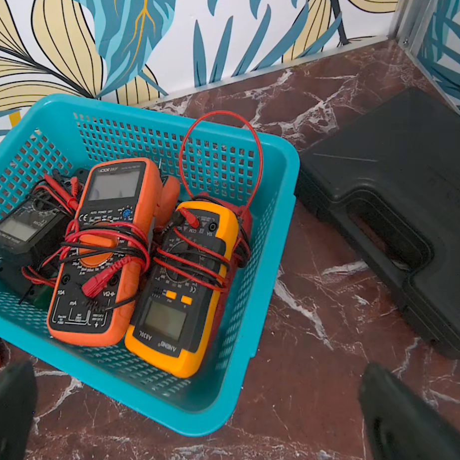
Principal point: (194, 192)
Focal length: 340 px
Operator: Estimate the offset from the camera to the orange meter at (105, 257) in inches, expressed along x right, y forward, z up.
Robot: [-3.1, 12.2, -2.4]
